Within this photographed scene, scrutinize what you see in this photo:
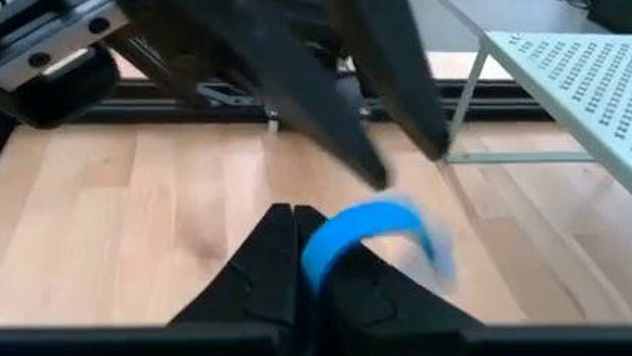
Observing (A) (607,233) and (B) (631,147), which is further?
(A) (607,233)

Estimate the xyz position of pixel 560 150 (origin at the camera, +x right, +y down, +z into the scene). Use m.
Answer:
(0.286, -0.034, 0.612)

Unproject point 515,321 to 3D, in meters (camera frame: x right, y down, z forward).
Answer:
(0.156, 0.113, 0.414)

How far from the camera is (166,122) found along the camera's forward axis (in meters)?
0.552

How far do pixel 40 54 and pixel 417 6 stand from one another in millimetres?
3451

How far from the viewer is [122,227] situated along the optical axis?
1.386 feet

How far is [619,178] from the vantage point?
33.1 centimetres

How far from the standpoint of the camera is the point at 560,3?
143.23 inches

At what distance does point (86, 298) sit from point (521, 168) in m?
0.472

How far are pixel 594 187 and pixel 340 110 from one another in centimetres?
54.8

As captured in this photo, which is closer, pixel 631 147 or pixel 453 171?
pixel 631 147

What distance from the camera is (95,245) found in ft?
1.324

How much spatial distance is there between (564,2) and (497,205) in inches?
147.39

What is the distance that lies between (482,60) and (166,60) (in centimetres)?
41.1

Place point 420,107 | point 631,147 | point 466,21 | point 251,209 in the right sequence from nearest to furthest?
point 420,107 → point 631,147 → point 251,209 → point 466,21

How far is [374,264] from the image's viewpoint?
0.257 ft

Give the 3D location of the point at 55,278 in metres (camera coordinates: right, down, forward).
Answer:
(-0.212, 0.082, 0.373)

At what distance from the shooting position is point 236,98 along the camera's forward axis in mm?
567

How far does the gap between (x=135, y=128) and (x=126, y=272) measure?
20.8 cm

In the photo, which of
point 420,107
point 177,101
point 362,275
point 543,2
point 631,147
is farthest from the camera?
point 543,2

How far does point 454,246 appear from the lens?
46.7 centimetres

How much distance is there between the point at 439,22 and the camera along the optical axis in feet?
10.318

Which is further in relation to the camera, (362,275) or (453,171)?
(453,171)
